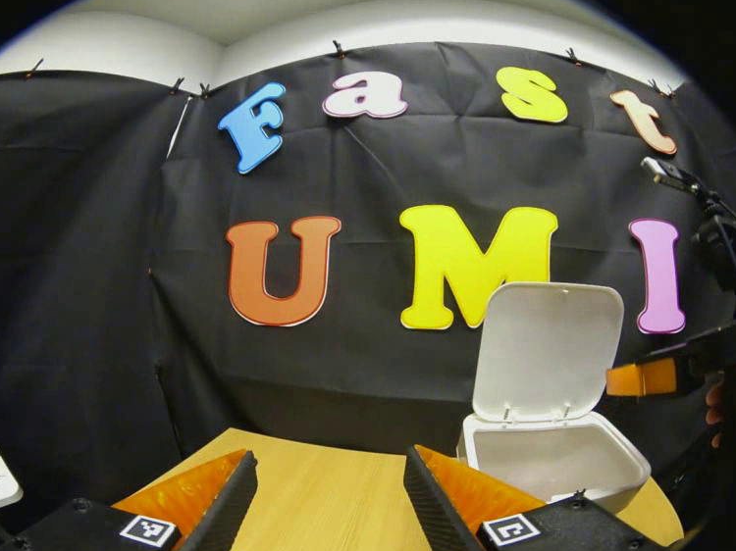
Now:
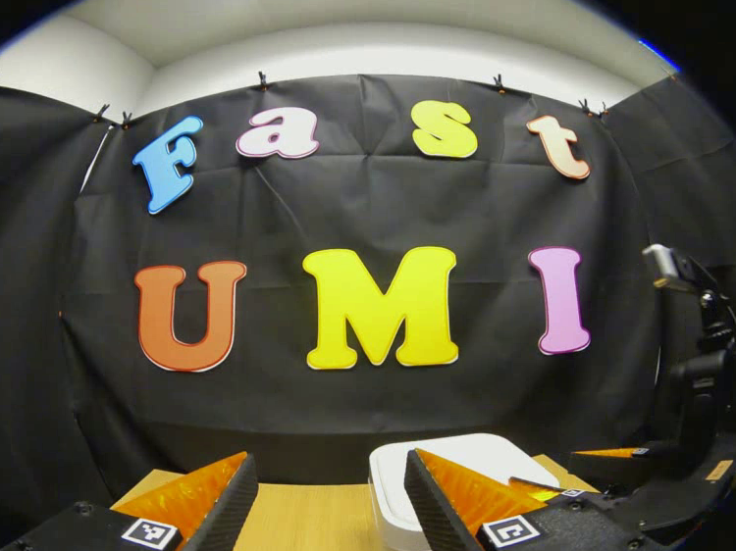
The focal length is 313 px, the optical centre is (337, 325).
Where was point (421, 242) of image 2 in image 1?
[521, 202]
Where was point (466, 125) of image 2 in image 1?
[553, 91]
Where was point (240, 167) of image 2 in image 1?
[329, 127]
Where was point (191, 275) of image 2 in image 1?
[284, 229]
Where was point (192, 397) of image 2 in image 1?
[280, 353]
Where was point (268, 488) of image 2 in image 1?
[344, 455]
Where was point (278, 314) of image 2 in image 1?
[374, 270]
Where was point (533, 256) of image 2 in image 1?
[633, 227]
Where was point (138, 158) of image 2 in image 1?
[224, 123]
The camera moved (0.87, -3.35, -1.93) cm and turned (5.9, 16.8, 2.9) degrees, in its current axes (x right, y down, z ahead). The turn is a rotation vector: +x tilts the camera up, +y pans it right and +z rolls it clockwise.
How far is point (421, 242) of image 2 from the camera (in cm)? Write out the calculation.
Match in image 1: (521, 202)
Lens distortion: too large to triangulate
Depth by eye ≈ 66.2 cm
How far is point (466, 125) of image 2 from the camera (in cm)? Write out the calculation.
Match in image 1: (553, 91)
Lens distortion: too large to triangulate
Depth by eye ≈ 66.3 cm
